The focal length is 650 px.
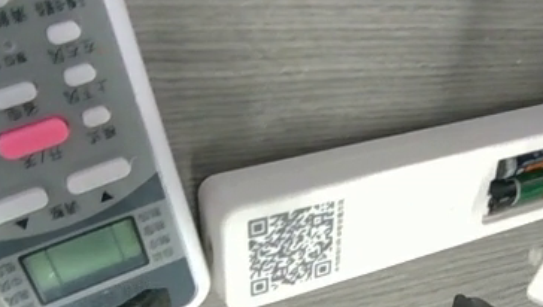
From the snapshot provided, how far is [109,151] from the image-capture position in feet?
0.481

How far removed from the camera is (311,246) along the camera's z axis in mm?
177

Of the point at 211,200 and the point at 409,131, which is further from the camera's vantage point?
the point at 409,131

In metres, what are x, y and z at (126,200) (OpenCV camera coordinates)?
(-0.034, 0.011, 0.153)

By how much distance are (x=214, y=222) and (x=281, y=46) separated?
4.9cm

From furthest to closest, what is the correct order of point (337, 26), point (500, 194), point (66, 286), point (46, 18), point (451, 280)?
point (451, 280), point (500, 194), point (337, 26), point (66, 286), point (46, 18)

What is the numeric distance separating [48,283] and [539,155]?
0.151m

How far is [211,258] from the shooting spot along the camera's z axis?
0.583ft

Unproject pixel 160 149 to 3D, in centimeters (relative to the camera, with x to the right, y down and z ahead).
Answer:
(-2.5, -0.1, 15.2)

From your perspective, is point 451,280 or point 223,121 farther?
point 451,280

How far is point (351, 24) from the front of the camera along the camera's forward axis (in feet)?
0.584

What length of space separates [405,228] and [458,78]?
51 millimetres

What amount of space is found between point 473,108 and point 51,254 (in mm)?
137

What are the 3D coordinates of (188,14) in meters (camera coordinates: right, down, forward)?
(-0.019, -0.033, 0.159)

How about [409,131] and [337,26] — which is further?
[409,131]

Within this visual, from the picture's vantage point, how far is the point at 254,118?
7.02 inches

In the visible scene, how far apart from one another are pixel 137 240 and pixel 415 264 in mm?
114

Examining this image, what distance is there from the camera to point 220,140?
0.582 ft

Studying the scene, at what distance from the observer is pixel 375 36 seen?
0.600 ft

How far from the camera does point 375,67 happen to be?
0.615 feet

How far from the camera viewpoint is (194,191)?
0.592 ft

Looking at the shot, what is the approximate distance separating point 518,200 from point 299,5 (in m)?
0.099

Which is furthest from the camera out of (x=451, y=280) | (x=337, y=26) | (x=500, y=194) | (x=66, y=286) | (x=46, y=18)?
(x=451, y=280)
